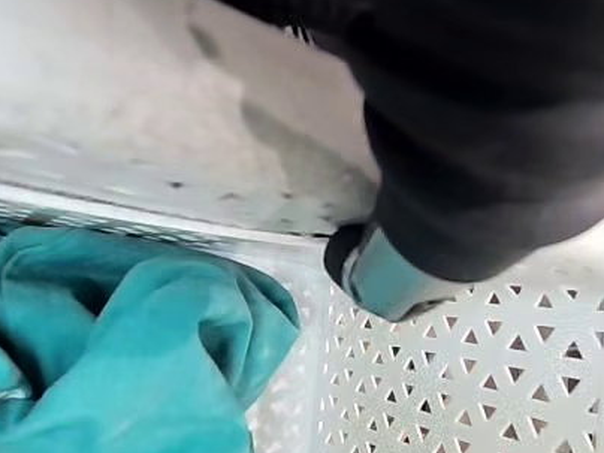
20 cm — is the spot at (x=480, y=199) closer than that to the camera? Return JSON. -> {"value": true}
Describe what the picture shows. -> A close-up view shows a crumpled teal cloth beside a white surface with triangular holes, with a dark gripper part reaching in from the top right.
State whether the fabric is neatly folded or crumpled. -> The fabric is crumpled.
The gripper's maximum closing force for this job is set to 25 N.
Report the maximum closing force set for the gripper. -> The maximum closing force is set to 25 N.
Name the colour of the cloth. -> Teal
